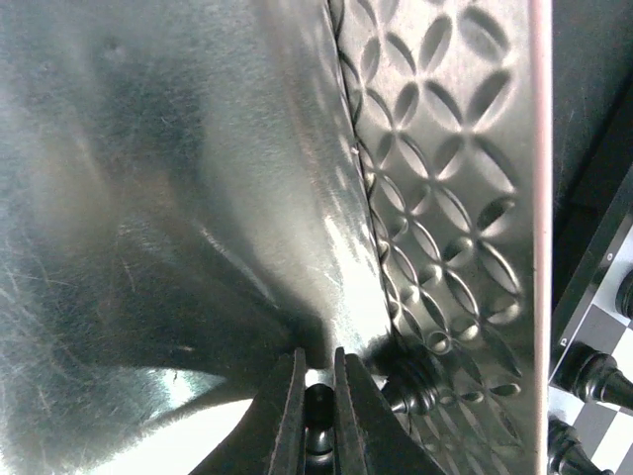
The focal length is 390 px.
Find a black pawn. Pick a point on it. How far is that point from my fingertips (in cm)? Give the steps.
Where the fingertips would meet: pixel (320, 374), depth ≈ 9.6 cm
Black pawn: pixel (591, 376), depth ≈ 13.0 cm
Ahead = object depth - fingertip depth = 13.0 - 9.6 = 3.4 cm
Right of the fingertips ≈ 9.2 cm
Down from the fingertips ≈ 1.3 cm
Distance = sqrt(ahead^2 + right^2 + down^2) = sqrt(3.4^2 + 9.2^2 + 1.3^2) = 9.9 cm
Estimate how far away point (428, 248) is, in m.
0.08
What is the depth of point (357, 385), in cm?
7.5
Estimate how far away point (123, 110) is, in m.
0.07
